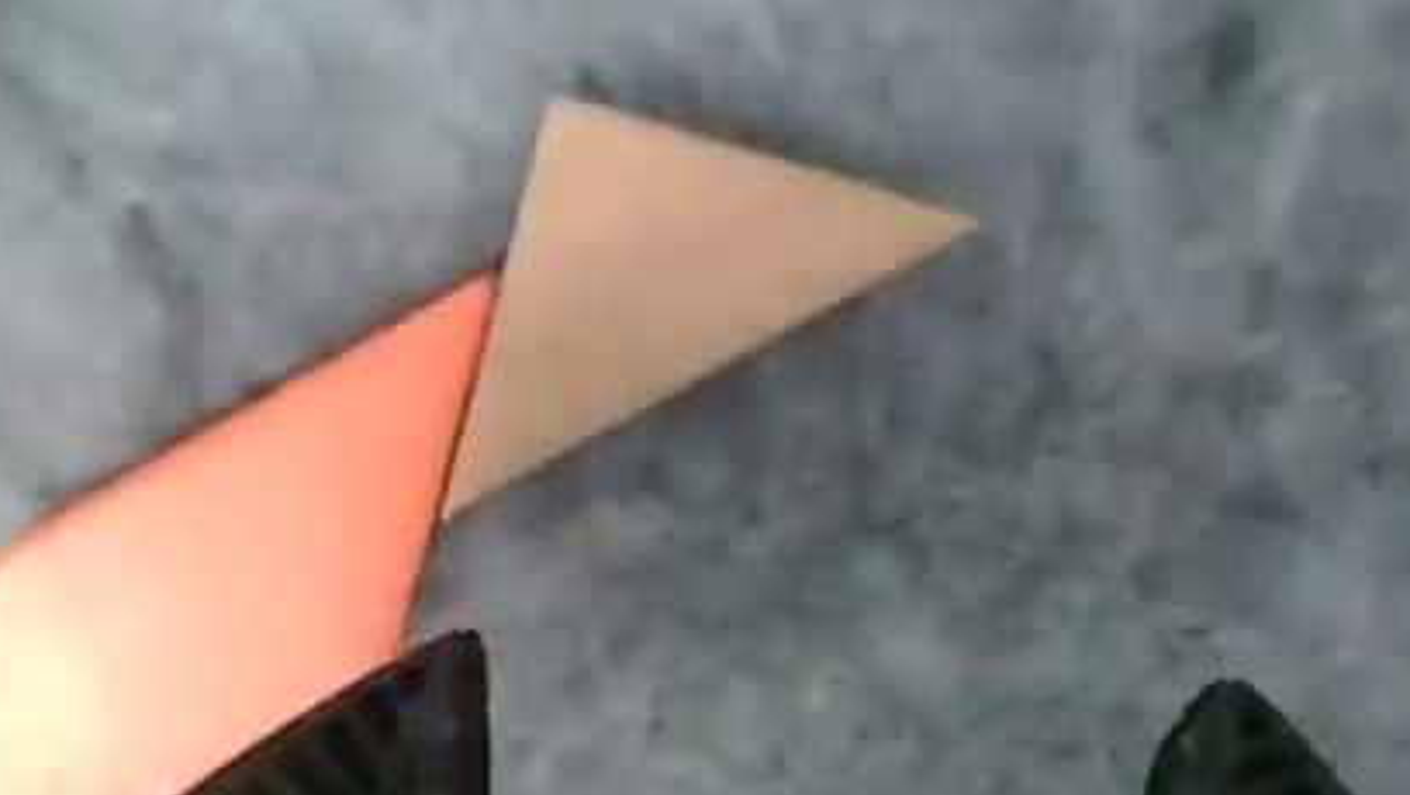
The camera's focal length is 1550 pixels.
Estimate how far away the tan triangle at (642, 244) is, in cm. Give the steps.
Real span ≈ 2.4 cm
Opposite edges: (567, 103), (710, 371)
Span in the image = sqrt((710 - 567)^2 + (371 - 103)^2) = 304 px
Distance = focal length * real span / span in the image = 1550 * 2.4 / 304 = 12.2 cm
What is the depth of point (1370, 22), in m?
0.126
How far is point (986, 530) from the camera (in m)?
0.134
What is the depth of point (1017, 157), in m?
0.128
